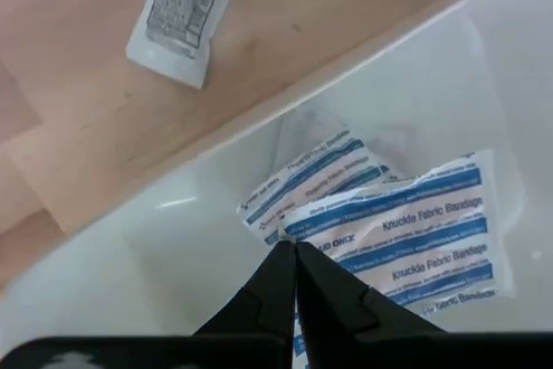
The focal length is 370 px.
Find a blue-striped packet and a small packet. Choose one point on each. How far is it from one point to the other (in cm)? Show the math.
Blue-striped packet: pixel (337, 168), depth ~ 15.4 cm
Small packet: pixel (175, 26), depth ~ 14.0 cm
Difference across the image ~ 8.4 cm
Depth difference = 15.4 - 14.0 = 1.4 cm
Straight-line distance = sqrt(difference across the image**2 + depth difference**2) = sqrt(8.4**2 + 1.4**2) = 8.5 cm
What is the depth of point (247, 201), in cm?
15.4
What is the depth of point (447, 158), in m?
0.174
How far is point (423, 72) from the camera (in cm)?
15.9
